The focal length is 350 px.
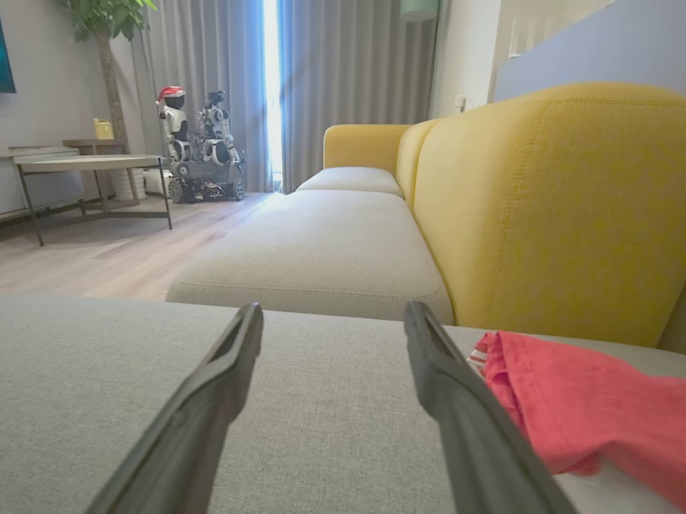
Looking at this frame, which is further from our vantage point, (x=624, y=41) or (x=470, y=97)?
(x=470, y=97)

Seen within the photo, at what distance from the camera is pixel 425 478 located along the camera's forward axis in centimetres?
22.4

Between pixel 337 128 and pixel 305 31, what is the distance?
4.039 feet

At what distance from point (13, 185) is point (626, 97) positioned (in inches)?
112.60

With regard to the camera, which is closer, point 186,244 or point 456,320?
point 456,320

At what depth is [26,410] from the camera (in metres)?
0.267

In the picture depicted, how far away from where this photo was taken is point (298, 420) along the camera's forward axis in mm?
267

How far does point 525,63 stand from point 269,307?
1301 millimetres

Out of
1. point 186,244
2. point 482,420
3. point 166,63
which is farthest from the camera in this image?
point 166,63

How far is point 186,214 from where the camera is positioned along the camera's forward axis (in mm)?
2770

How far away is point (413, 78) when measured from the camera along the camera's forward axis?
137.88 inches

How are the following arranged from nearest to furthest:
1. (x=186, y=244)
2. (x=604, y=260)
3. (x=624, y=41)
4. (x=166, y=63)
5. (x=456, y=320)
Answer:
(x=604, y=260)
(x=456, y=320)
(x=624, y=41)
(x=186, y=244)
(x=166, y=63)

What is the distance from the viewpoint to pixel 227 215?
275.5cm

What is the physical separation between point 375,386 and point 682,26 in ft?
2.599

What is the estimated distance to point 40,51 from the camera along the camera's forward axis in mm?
2485

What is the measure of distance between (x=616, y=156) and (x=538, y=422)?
0.440 m

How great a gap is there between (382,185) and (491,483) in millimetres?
1893

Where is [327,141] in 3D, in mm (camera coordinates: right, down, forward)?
(-129, -944, 2975)

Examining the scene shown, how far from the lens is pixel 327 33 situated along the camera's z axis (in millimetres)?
3442

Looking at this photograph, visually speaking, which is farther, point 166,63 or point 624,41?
point 166,63

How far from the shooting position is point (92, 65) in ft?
9.735

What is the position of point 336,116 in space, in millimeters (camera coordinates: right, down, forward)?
(-72, -1400, 3641)

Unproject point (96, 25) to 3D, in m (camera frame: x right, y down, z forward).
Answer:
(-1.959, -1.851, 2.787)
